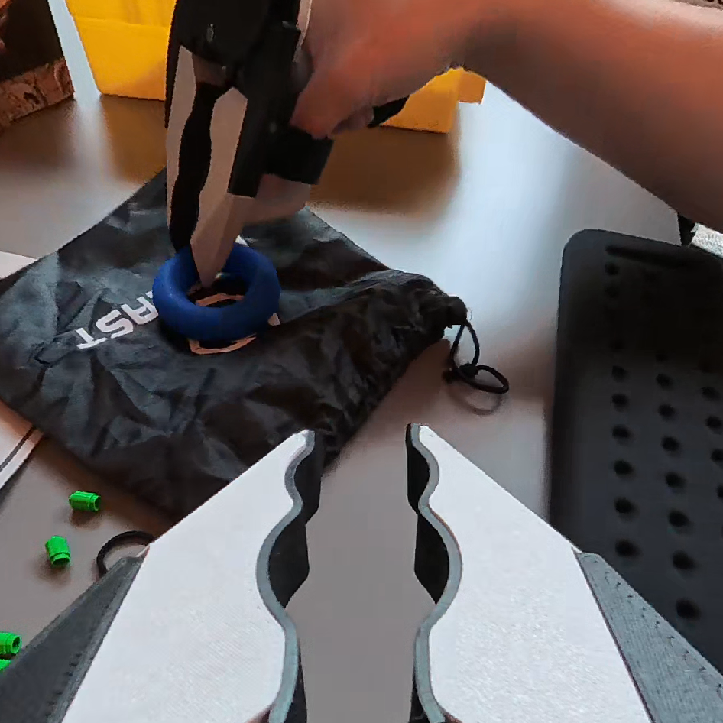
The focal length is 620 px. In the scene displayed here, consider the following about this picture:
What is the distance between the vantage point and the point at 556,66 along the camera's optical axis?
0.313 metres

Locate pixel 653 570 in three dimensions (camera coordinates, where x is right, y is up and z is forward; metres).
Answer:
(0.119, -0.086, 0.234)

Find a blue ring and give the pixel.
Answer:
(183, 306)

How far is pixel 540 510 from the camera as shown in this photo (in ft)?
0.905

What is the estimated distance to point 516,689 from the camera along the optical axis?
66 millimetres

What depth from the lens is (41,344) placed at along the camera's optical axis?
0.317 m

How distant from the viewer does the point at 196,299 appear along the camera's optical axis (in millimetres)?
359

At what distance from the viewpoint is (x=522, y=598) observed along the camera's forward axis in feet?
0.266

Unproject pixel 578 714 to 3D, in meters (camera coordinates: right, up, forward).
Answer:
(0.025, -0.041, 0.063)

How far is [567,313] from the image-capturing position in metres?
0.360

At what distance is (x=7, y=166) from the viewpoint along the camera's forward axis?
44.0 centimetres

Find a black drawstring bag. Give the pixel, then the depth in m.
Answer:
(150, 401), 0.290 m

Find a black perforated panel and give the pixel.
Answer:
(667, 472)

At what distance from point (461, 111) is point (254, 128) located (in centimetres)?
29.8
